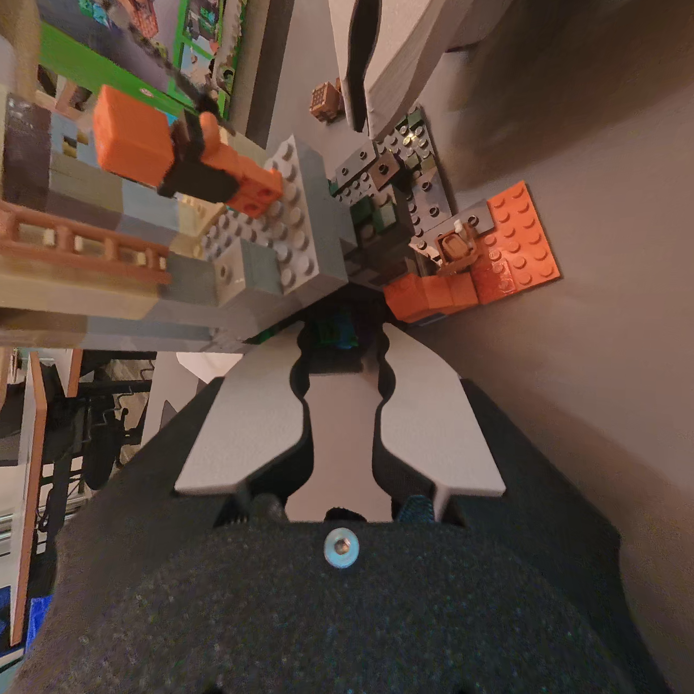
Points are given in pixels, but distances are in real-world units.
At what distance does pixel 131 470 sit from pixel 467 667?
0.230 ft

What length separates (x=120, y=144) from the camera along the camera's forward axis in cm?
6.3

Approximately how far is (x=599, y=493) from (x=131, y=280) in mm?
172

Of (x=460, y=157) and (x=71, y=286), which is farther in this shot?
(x=460, y=157)

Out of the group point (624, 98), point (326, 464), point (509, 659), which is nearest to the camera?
point (509, 659)

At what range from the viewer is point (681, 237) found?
4.00 inches

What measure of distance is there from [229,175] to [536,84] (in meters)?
0.150

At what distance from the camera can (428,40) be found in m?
0.098

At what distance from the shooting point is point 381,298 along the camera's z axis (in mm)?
154

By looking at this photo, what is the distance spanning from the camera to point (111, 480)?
0.062m

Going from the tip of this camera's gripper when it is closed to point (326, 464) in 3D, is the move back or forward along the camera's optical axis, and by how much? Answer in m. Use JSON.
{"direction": "forward", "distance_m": 0.060}

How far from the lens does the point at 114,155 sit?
6.5cm

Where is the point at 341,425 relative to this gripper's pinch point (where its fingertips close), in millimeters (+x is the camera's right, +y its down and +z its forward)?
(-3, 62, 54)

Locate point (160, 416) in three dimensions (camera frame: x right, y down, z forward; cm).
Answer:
(-26.7, 9.9, 41.6)

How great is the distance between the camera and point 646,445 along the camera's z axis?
0.104m

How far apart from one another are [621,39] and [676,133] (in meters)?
0.047

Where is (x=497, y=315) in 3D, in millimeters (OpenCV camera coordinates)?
(72, -15, 138)

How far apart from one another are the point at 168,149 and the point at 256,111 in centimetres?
30.1

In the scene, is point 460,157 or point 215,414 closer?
point 215,414

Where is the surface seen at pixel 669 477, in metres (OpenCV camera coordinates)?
(0.111, 0.045, 0.100)

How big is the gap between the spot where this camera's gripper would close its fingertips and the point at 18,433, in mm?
2726

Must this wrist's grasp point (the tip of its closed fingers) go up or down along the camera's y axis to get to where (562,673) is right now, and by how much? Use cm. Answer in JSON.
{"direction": "down", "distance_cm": 5.1}

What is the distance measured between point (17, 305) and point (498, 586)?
11.2cm

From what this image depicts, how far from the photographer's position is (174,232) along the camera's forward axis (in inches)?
4.80

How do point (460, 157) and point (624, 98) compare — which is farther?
point (460, 157)

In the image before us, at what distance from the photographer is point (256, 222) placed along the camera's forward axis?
9.9 cm

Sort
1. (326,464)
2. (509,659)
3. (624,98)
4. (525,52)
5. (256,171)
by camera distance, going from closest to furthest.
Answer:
(509,659), (256,171), (624,98), (525,52), (326,464)
